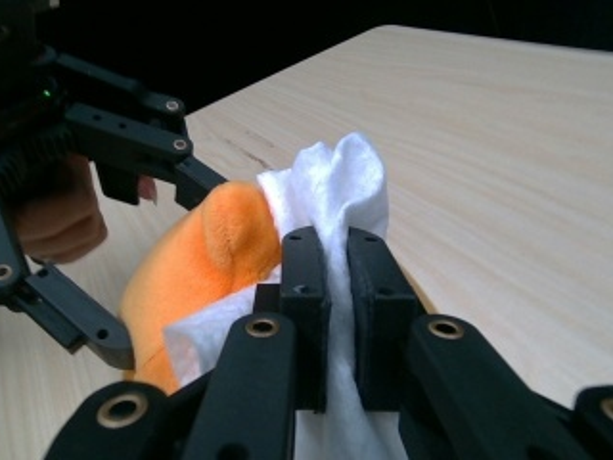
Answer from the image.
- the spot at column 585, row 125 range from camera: 13.5 inches
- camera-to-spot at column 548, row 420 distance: 1.9 inches
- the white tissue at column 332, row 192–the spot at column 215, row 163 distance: 12.5 inches
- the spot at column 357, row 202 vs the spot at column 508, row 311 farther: the spot at column 508, row 311
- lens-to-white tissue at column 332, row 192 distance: 4.8 inches
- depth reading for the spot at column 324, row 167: 5.3 inches
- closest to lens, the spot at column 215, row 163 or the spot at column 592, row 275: the spot at column 592, row 275
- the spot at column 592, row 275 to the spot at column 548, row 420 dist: 8.9 inches
